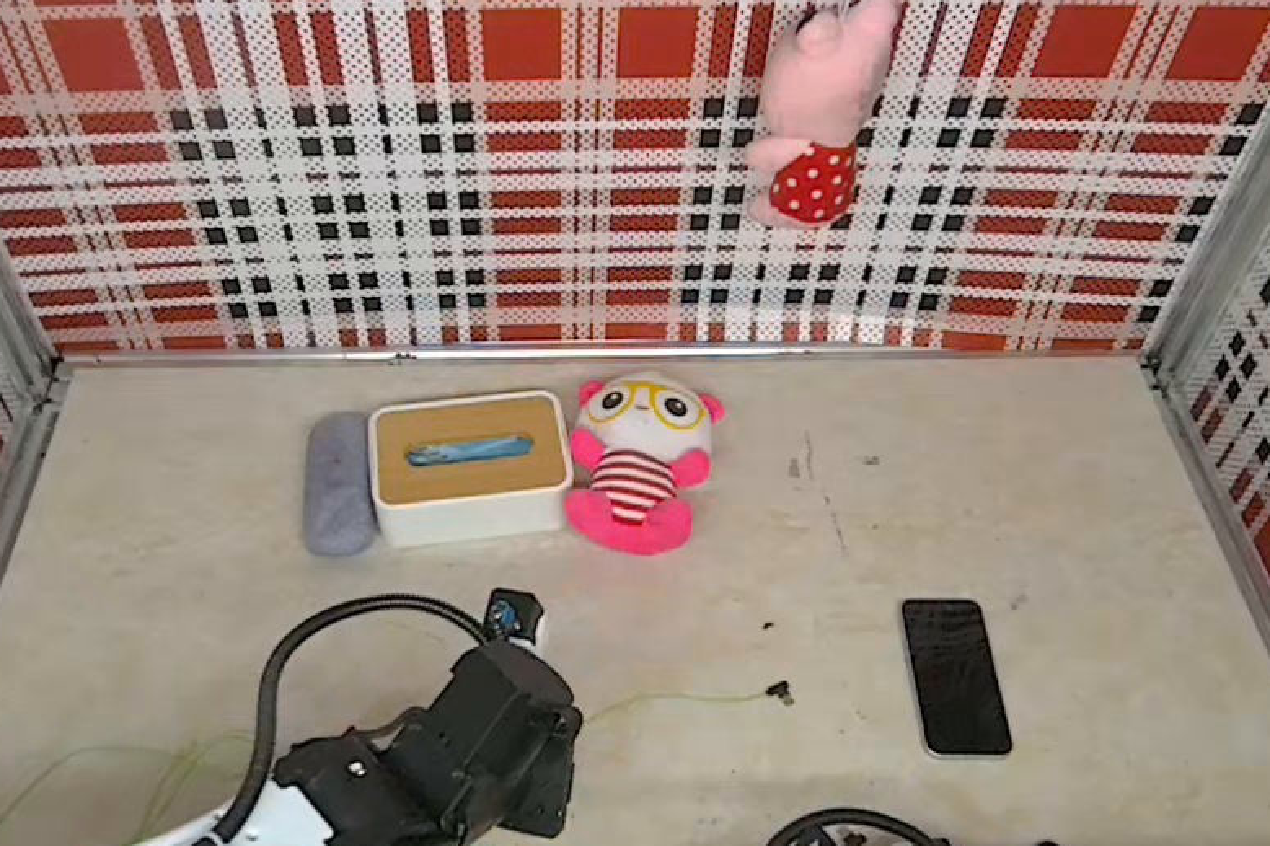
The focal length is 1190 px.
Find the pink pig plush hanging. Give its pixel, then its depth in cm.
(824, 70), 92.7 cm
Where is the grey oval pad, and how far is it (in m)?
(341, 519), 1.068 m
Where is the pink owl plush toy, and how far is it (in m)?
(644, 440), 1.081 m
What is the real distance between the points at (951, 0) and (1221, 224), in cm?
37.4
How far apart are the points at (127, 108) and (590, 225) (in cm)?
43.6
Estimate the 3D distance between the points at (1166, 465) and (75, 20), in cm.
105.8
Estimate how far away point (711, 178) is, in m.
1.13
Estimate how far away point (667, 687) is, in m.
0.99
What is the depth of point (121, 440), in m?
1.17
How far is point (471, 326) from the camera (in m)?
1.28
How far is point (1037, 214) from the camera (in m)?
1.16
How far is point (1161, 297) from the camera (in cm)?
122.2
